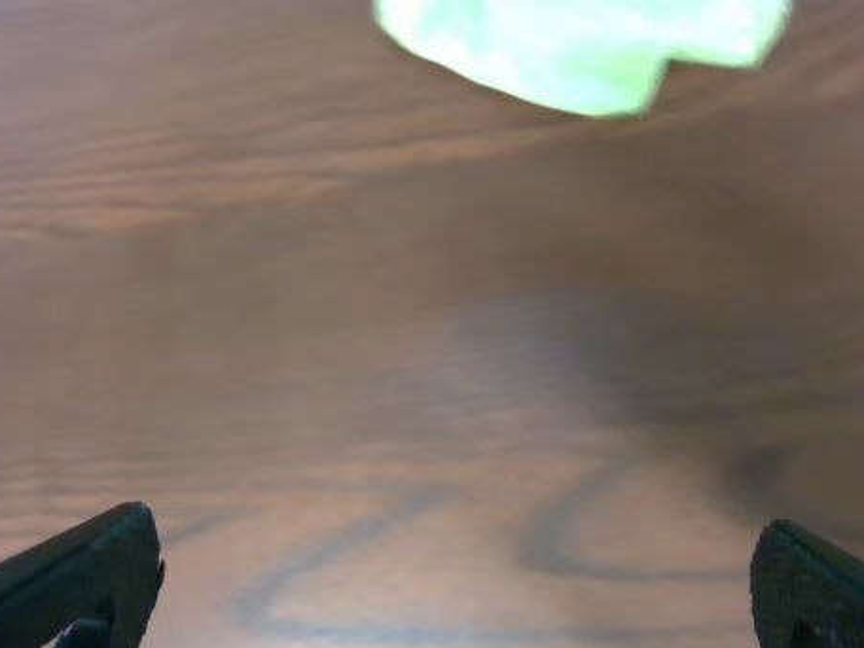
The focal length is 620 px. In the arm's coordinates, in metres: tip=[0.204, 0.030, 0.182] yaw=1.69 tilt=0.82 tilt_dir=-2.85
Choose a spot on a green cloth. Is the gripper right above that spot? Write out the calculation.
Green cloth: at (575, 54)
Spot straight below the gripper: (531, 576)
Offset right in the picture ≈ 0.035 m
Offset up in the picture ≈ 0.275 m
Picture right, in the arm's axes = (cos(yaw), sin(yaw)) = (cos(1.69), sin(1.69)) = (-0.119, 0.993)
Picture up, in the arm's axes = (-sin(yaw), cos(yaw)) = (-0.993, -0.119)
Move = offset right × picture right + offset up × picture up = 0.035 × (-0.119, 0.993) + 0.275 × (-0.993, -0.119) = (-0.277, 0.002) m
New position = tip + move = (0.204, 0.030) + (-0.277, 0.002) = (-0.073, 0.032) m
Length of the move = √((-0.277)² + 0.002²) = 0.277 m
Lined up (within 0.02 m)? 0.277 ≥ 0.02, so no
